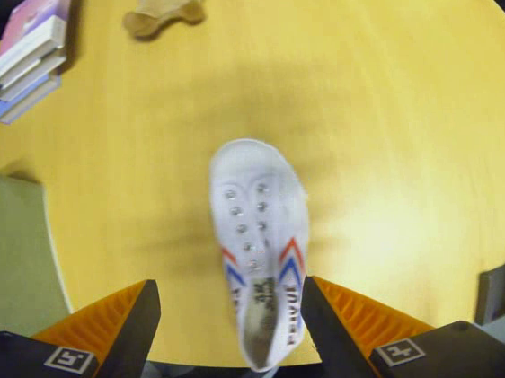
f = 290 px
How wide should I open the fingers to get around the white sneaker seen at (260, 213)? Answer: 74 millimeters
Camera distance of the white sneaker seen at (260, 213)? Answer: 247 millimeters
